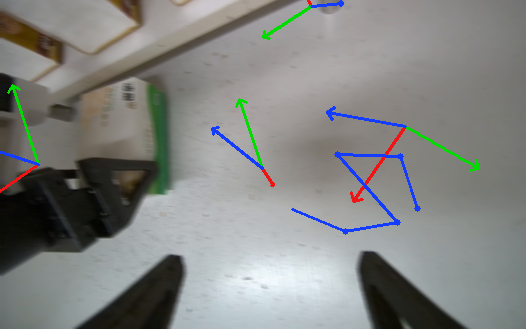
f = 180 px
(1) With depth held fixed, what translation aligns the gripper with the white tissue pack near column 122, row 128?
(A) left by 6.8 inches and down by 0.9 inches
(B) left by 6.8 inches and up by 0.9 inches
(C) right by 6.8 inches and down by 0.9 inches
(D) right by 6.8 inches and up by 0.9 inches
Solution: B
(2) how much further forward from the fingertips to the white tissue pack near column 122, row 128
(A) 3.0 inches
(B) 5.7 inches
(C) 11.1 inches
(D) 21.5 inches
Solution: B
